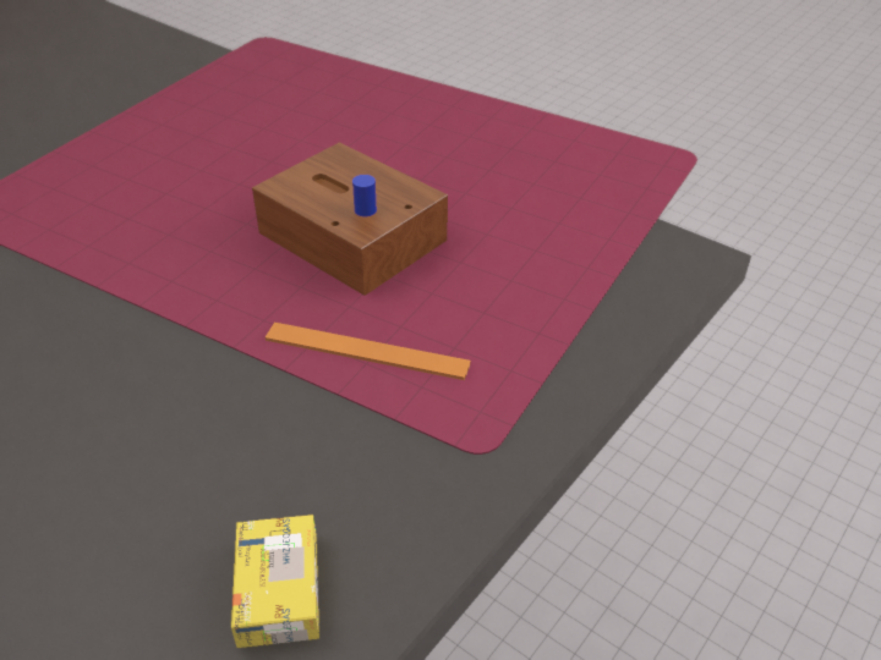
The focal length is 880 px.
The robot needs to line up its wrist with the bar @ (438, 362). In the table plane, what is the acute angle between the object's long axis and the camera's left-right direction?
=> 15°
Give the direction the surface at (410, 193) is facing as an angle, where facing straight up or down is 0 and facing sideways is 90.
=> 0°
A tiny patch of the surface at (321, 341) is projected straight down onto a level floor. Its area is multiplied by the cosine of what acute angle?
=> 2°
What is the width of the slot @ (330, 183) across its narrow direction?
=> 0.012 m
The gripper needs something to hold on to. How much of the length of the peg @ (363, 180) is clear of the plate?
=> 0.025 m
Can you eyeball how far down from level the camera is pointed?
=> 42°
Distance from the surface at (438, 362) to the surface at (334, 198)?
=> 0.160 m
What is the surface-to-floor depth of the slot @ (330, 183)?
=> 0.005 m
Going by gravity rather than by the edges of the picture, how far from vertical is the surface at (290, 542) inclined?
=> 90°
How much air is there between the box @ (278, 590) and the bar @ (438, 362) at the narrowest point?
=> 0.138 m
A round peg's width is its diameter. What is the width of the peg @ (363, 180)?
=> 0.016 m
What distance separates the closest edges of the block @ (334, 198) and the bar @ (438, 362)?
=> 0.048 m
